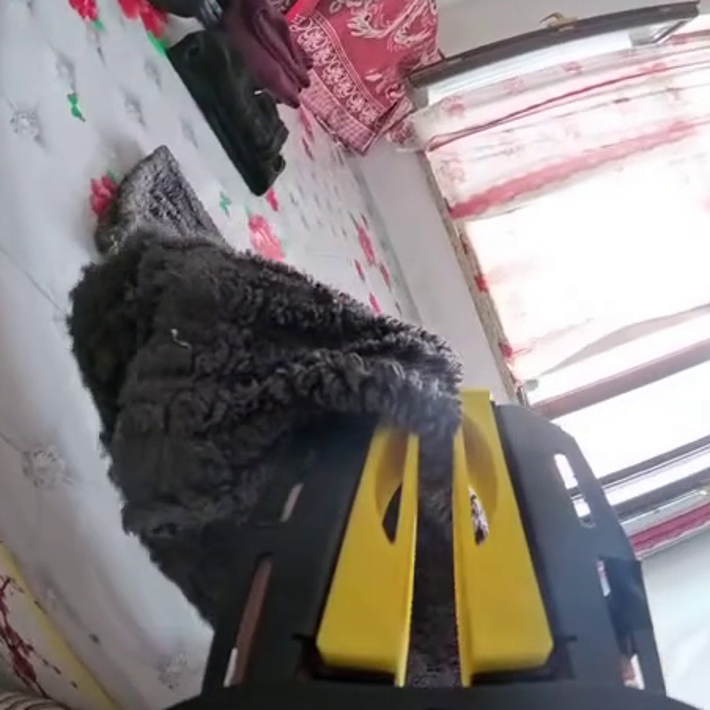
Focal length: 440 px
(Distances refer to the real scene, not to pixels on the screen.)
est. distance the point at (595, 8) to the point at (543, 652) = 262 cm
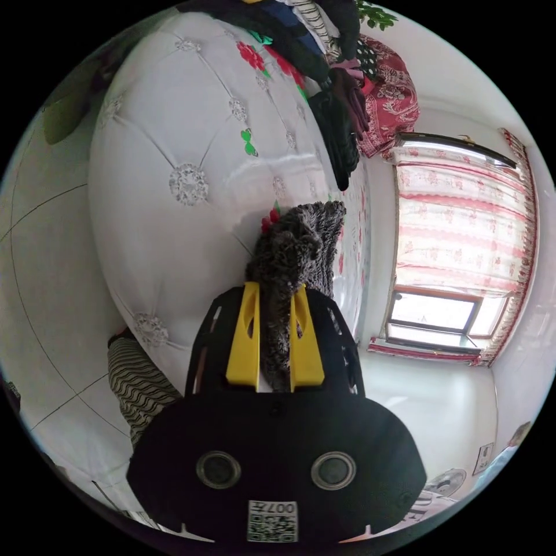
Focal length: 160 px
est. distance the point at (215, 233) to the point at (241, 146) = 11 cm
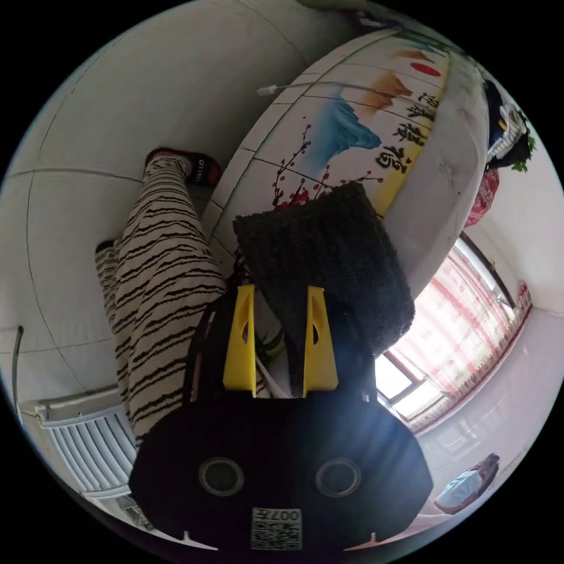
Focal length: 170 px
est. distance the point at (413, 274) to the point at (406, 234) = 9 cm
